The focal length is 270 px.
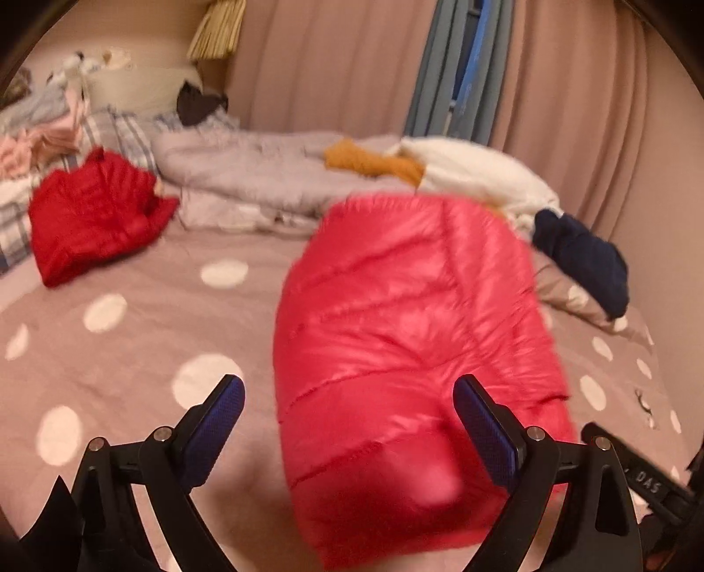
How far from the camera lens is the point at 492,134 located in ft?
3.062

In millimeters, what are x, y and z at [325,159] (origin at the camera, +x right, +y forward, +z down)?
(-70, 662, -384)

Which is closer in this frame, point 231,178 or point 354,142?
point 231,178

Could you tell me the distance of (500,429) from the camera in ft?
0.239

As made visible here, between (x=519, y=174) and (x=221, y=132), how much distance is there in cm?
91.8

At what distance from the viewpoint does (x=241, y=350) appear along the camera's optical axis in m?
0.233

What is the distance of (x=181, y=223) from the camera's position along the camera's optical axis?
398 millimetres

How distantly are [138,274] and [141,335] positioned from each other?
0.390ft

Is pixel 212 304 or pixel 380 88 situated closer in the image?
pixel 212 304

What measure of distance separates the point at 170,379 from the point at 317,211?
37.8cm

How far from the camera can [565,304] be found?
41.1 centimetres

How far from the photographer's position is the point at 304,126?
1142 millimetres

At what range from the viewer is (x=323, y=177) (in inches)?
18.75

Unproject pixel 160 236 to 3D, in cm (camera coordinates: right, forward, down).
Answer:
(-31.4, 35.8, -10.9)

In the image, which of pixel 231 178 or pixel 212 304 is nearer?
pixel 212 304

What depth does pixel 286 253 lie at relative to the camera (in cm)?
37.7

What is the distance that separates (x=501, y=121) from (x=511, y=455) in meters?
1.334
